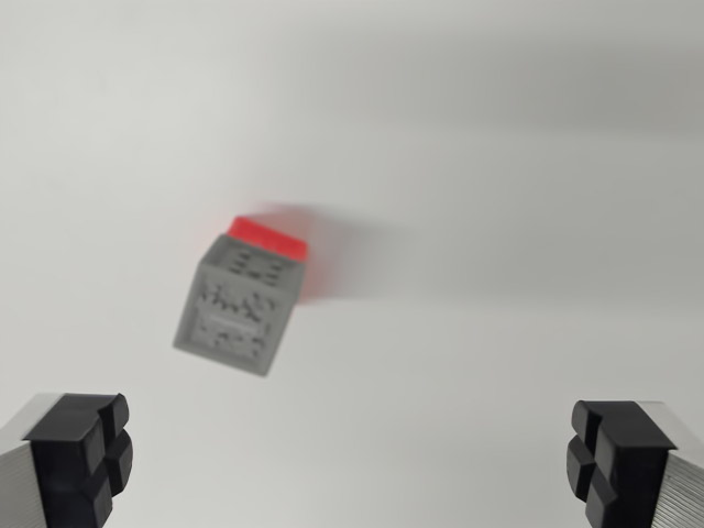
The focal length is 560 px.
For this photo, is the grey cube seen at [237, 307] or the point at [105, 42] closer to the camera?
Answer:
the grey cube seen at [237, 307]
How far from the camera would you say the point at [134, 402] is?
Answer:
44.2 cm
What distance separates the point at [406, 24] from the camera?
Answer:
35.2 cm
